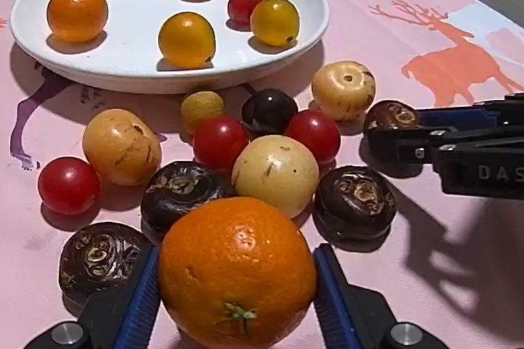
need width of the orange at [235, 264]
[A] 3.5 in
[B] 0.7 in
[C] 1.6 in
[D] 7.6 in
C
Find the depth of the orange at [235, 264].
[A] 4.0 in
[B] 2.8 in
A
